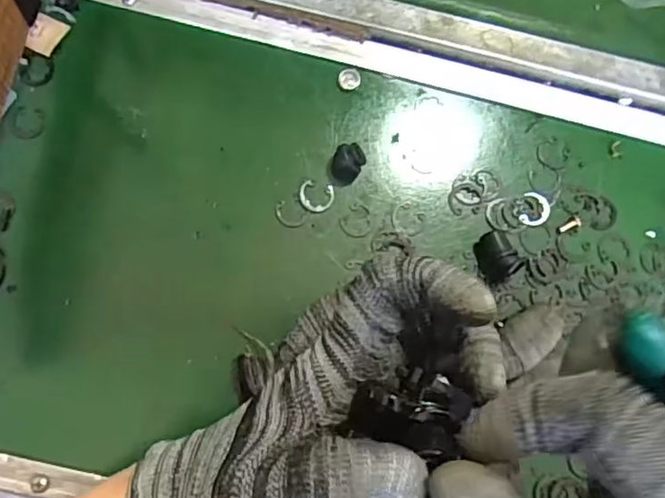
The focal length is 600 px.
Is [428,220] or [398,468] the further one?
[428,220]

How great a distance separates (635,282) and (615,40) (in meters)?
0.139

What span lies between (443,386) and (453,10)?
22.4 cm

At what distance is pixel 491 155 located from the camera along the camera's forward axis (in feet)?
1.113

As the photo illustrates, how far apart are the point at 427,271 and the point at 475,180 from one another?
13.8 cm

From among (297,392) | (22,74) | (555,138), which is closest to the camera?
(297,392)

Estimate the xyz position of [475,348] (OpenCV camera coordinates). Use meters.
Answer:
(0.055, 0.038, 0.229)

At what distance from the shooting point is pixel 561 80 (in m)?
0.340

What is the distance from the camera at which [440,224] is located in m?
0.331

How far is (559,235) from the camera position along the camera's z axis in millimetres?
337

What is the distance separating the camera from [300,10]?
1.072 ft

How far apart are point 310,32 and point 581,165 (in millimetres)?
171

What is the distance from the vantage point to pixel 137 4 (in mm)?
325

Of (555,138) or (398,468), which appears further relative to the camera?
(555,138)

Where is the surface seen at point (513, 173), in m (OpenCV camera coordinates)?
(0.102, -0.042, 0.340)

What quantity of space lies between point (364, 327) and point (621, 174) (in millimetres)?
212

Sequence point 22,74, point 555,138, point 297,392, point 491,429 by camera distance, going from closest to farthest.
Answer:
point 491,429, point 297,392, point 22,74, point 555,138

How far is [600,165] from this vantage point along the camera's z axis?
344 millimetres

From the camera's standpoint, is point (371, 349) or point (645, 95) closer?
point (371, 349)

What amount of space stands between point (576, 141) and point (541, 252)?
0.224 feet

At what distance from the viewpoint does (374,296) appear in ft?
0.717

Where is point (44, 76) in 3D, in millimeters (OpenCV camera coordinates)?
(-154, -92, 315)

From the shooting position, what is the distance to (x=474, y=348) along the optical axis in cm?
23.0
